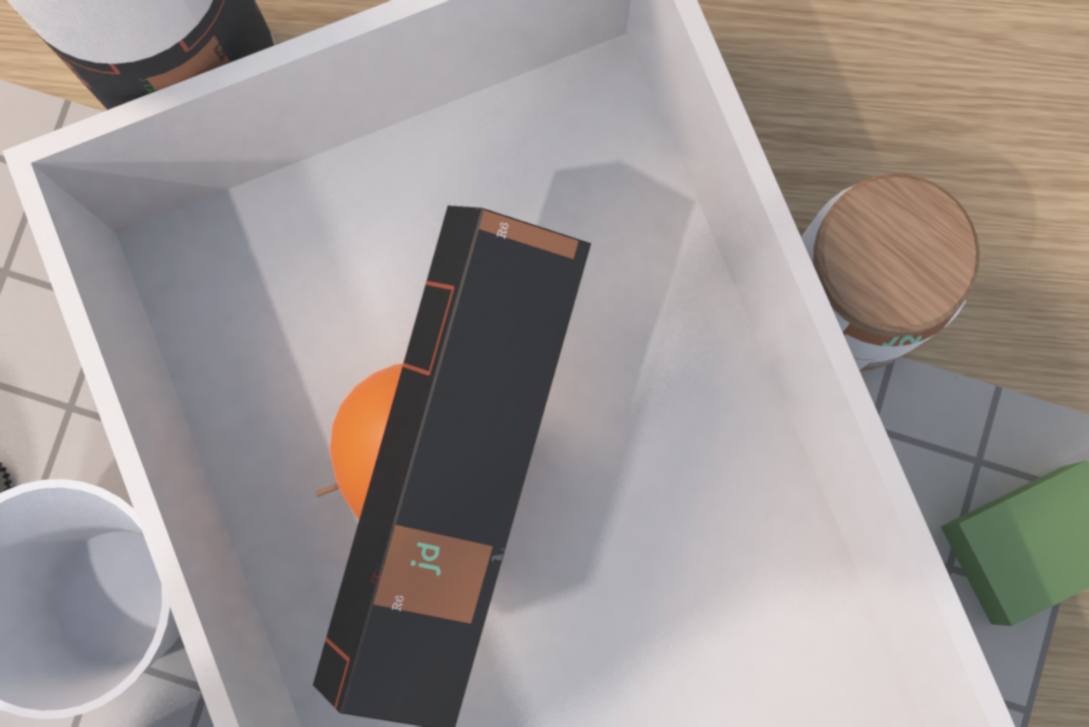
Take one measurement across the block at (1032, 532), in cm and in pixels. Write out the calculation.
Real size ≈ 4.9 cm
Edges: (1012, 490), (1066, 599)
Apparent size = √((1066 - 1012)² + (599 - 490)²) = 122 px
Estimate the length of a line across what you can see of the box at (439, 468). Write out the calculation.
Real size ≈ 5.5 cm
Edges: (379, 451), (520, 491)
Apparent size = √((520 - 379)² + (491 - 451)²) = 147 px
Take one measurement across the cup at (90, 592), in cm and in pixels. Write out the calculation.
Real size ≈ 8.3 cm
Edges: (90, 484), (90, 710)
Apparent size = 710 - 484 = 226 px
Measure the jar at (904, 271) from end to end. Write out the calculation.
Real size ≈ 6.6 cm
Edges: (865, 181), (933, 336)
Apparent size = √((933 - 865)² + (336 - 181)²) = 169 px
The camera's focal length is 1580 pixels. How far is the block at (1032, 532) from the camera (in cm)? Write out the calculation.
Depth = focal length · real size / apparent size = 1580 · 4.9 / 122 = 63.5 cm
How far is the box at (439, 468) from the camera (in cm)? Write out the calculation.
Depth = focal length · real size / apparent size = 1580 · 5.5 / 147 = 59.1 cm
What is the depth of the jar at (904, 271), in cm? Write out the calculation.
Depth = focal length · real size / apparent size = 1580 · 6.6 / 169 = 61.7 cm
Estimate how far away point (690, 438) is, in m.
0.69
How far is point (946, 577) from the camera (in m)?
0.56
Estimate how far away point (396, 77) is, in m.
0.65
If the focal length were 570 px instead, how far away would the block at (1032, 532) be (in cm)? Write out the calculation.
Depth = focal length · real size / apparent size = 570 · 4.9 / 122 = 22.9 cm
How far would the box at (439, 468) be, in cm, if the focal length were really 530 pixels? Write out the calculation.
Depth = focal length · real size / apparent size = 530 · 5.5 / 147 = 19.8 cm
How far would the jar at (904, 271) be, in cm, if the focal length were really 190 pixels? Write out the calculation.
Depth = focal length · real size / apparent size = 190 · 6.6 / 169 = 7.4 cm
